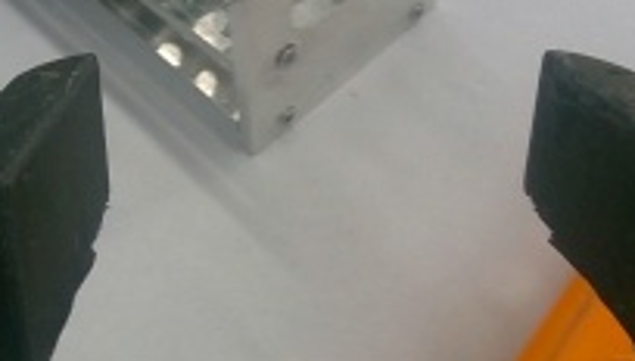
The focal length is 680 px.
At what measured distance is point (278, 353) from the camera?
0.197 metres

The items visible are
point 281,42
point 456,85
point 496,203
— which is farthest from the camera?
point 456,85

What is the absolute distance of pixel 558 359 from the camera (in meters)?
0.148

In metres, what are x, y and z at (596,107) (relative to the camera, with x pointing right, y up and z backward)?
(0.035, 0.009, -0.088)

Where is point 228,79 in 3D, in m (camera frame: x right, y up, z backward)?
(-0.029, 0.033, -0.215)

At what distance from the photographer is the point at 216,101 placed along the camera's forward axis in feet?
0.737

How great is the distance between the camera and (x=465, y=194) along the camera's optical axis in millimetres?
224

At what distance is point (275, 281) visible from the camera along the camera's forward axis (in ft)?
0.681

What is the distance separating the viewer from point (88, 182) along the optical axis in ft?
0.305

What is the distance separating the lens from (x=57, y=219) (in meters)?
0.081

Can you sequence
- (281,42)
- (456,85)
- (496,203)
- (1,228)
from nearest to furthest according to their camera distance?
(1,228) → (281,42) → (496,203) → (456,85)

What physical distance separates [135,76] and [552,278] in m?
0.158

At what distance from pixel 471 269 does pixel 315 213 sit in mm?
50

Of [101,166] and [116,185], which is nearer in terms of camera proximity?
[101,166]

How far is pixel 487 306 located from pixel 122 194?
0.118 meters

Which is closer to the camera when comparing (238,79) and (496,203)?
(238,79)

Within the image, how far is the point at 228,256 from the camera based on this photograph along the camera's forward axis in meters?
0.211

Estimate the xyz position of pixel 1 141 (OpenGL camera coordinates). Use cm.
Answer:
(-3.6, 0.4, -7.4)

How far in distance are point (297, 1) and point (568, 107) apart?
124 mm

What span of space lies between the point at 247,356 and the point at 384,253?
0.169 ft

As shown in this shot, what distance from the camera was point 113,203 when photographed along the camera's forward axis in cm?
22.0

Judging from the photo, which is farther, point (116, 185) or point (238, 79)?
point (116, 185)
